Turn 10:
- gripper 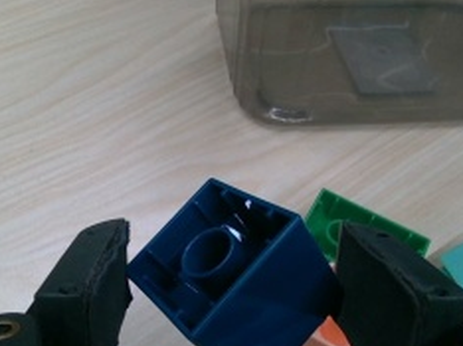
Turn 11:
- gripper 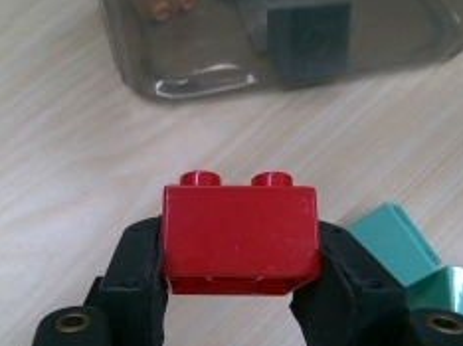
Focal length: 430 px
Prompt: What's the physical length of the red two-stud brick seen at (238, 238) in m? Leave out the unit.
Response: 0.034

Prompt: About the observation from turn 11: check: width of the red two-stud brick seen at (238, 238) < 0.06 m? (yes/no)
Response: Yes

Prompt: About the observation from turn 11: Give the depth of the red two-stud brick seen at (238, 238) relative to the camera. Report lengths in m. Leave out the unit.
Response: 0.091

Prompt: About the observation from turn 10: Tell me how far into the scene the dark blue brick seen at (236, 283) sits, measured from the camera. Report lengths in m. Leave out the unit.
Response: 0.085

